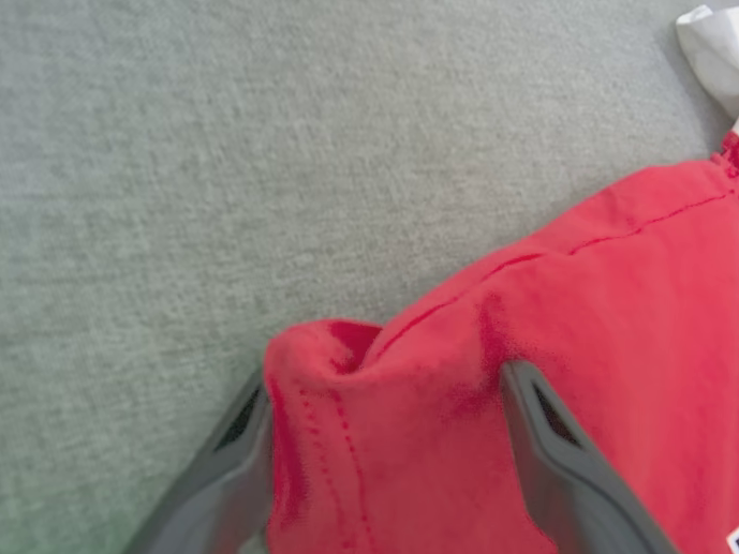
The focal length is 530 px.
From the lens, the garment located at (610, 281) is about 12.8 centimetres away.
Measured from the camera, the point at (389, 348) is 9.9 centimetres away.
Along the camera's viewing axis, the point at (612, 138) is 17.7 centimetres out.
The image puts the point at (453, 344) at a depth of 10.3 centimetres.
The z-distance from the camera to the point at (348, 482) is 9.0 centimetres.
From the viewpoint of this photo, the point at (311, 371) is 9.0 centimetres away.
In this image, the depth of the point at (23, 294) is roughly 8.2 centimetres.
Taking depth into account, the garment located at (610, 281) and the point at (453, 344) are 5.1 centimetres apart.
